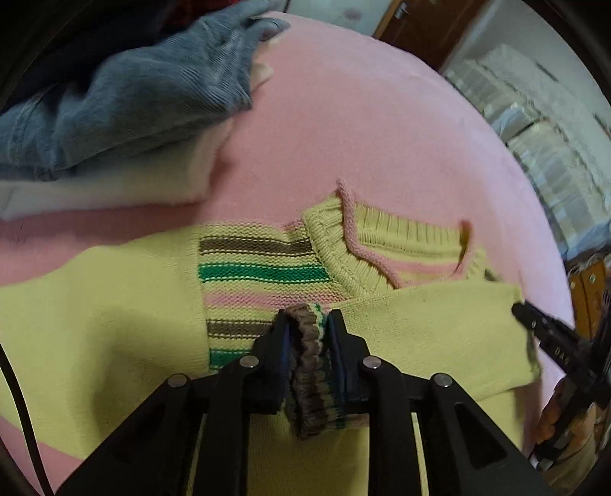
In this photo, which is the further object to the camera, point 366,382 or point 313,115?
point 313,115

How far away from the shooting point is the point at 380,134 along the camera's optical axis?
0.216 meters

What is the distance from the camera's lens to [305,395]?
0.285 ft

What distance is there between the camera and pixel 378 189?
17.3 centimetres

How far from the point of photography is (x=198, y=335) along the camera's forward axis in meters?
0.086

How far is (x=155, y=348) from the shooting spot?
0.257 feet

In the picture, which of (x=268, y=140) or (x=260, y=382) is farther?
(x=268, y=140)

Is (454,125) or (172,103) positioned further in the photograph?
(454,125)

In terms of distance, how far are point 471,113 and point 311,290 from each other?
832mm

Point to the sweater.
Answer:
[96,305]

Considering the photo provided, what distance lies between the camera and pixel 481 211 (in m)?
0.223

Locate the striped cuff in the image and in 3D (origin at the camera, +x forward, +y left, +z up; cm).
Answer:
[310, 376], at (9.0, -0.3, -5.0)

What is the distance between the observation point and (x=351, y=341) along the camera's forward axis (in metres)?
0.087

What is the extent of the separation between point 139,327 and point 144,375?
0.068ft

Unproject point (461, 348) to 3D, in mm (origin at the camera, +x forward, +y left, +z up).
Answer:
(119, -103, -59)

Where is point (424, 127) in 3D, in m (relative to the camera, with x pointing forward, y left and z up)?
(0.271, -0.176, 0.192)

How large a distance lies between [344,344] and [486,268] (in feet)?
0.540

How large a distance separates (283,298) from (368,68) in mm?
491

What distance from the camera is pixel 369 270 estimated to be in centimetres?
12.4
